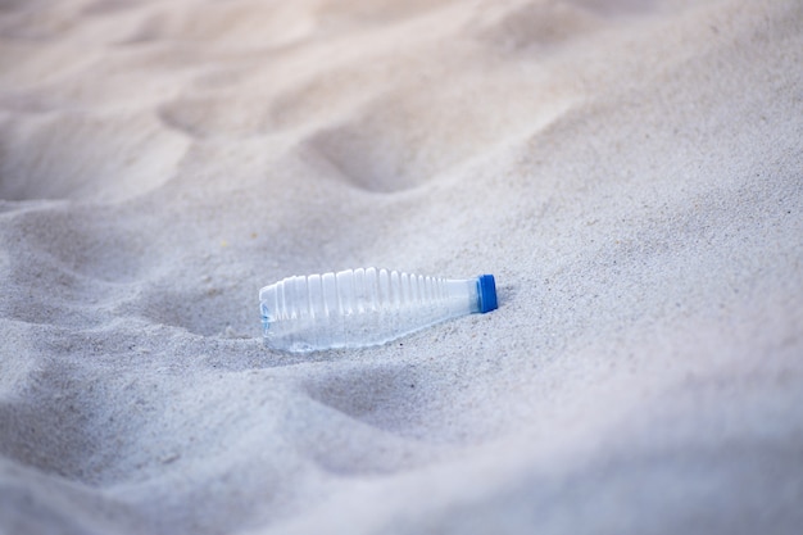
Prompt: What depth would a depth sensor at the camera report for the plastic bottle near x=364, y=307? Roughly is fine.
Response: around 0.96 meters

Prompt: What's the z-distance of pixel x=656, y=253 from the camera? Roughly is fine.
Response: around 0.91 meters

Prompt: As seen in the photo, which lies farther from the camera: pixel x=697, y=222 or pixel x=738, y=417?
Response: pixel x=697, y=222

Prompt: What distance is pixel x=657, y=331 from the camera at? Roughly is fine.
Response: around 0.81 meters

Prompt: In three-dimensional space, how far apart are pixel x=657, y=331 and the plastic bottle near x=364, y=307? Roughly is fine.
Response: around 0.25 meters

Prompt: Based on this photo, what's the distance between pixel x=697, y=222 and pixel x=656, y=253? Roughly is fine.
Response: around 0.05 meters

